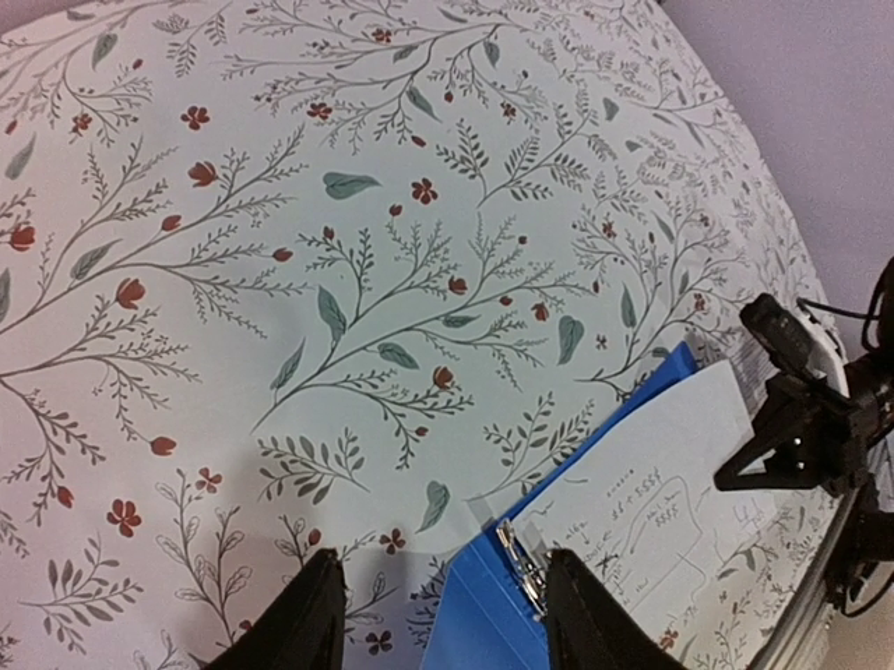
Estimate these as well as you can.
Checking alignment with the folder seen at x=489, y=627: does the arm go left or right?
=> right
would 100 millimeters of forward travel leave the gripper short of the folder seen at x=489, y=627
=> nope
